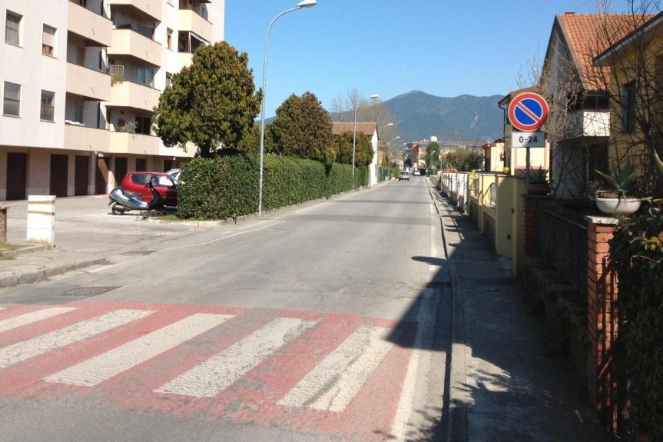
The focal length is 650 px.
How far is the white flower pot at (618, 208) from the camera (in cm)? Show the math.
Endpoints: (595, 203), (641, 204)
Physical size ≈ 33.1 cm
Size in the image = sqrt((641 - 595)^2 + (204 - 203)^2) = 46 px
Depth = focal length * physical size / size in the image = 650 * 33.1 / 46 = 467.7 cm
